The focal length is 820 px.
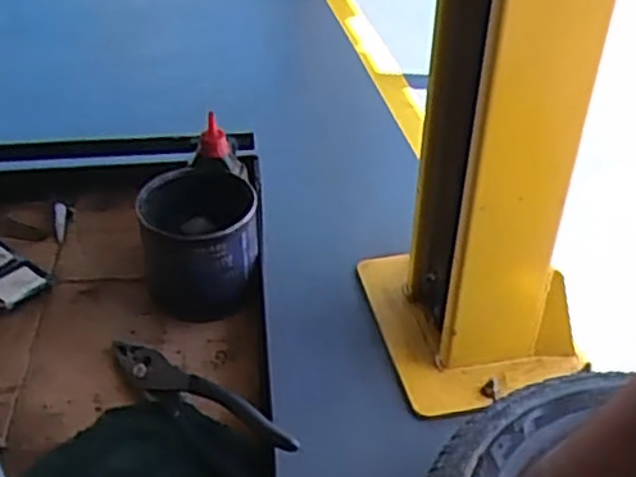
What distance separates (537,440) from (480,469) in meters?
0.109

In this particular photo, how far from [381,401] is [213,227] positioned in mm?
1066

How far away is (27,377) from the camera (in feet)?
2.139

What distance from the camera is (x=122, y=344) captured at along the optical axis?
2.186 feet

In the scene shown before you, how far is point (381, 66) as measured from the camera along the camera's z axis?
112.51 inches

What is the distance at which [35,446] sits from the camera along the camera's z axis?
0.606 m

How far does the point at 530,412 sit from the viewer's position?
1.326 m

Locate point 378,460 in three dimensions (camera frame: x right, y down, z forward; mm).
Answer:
(112, 411, 1513)

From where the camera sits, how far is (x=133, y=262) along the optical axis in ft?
2.504

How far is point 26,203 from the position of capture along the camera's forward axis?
843 millimetres

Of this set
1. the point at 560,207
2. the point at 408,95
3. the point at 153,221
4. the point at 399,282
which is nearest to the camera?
the point at 153,221

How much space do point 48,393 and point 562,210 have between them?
1.157 meters

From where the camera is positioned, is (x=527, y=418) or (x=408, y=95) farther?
(x=408, y=95)

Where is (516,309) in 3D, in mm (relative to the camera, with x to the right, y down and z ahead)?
(394, 142, 1647)

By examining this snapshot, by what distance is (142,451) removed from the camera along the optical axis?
58.5 centimetres

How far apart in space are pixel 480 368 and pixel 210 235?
117.7 centimetres

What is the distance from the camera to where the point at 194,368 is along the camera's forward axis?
2.179 feet

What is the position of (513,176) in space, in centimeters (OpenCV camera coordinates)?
(34.8, -11.1, 147.4)

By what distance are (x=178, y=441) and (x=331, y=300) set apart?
126.3 centimetres

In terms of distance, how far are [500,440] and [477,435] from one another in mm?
36

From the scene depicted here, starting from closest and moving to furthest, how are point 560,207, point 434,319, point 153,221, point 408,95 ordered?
point 153,221
point 560,207
point 434,319
point 408,95
